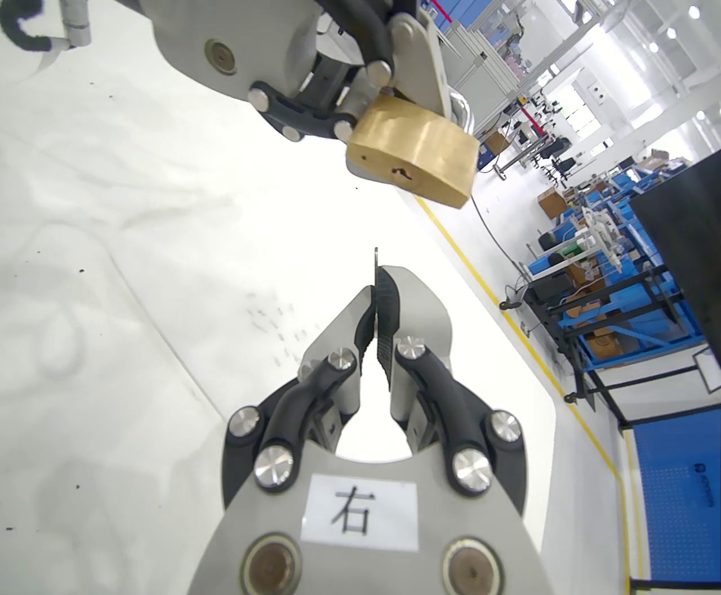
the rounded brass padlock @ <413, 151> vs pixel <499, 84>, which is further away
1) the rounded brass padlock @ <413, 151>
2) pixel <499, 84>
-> 2)
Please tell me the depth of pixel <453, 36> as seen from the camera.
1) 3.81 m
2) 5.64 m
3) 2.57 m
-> 3)
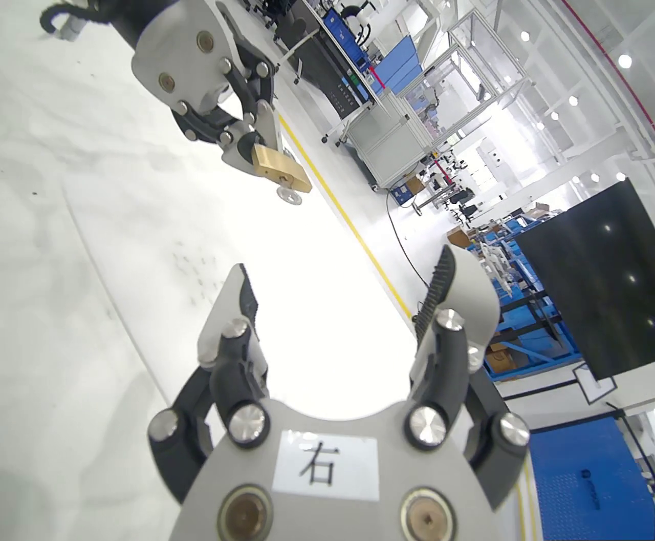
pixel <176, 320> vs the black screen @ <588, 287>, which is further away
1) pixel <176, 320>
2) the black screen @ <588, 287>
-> 2)
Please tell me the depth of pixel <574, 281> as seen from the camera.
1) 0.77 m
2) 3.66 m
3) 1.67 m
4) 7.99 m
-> 3)
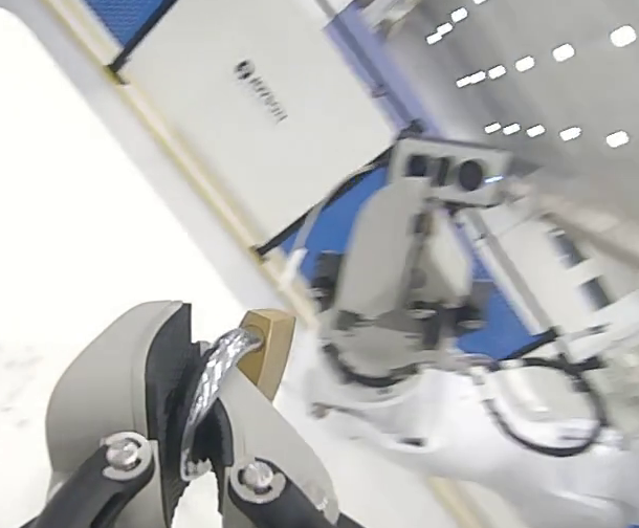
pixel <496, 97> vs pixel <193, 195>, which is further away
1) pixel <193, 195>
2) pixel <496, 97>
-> 2)
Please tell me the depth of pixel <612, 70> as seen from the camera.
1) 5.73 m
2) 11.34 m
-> 1)
